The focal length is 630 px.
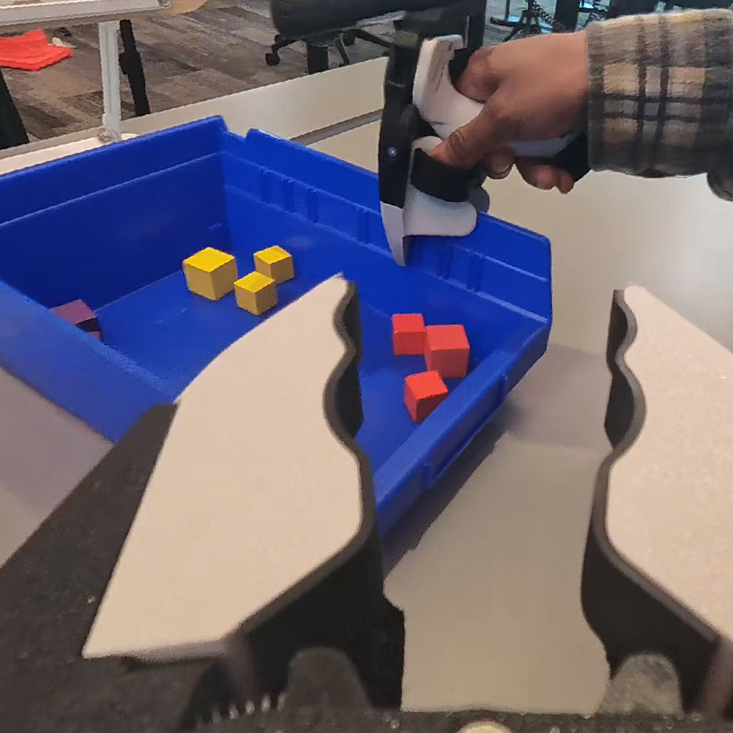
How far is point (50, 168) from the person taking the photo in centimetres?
41.9

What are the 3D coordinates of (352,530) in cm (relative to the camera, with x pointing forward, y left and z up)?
(7.5, 0.0, -1.9)

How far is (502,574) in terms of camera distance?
1.002 feet

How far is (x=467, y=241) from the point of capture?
0.388 metres

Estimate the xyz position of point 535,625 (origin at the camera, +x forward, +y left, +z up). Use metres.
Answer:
(0.285, -0.082, -0.119)

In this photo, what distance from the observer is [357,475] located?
3.24 inches

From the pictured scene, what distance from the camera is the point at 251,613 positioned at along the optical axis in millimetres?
69

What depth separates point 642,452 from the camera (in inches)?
3.10

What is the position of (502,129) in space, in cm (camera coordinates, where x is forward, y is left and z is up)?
(33.0, -7.9, 13.2)

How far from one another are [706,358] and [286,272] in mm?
418

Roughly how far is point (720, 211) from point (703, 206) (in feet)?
0.062

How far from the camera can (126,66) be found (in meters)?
1.459

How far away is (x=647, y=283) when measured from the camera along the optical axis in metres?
0.498

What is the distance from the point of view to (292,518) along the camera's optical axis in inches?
3.08
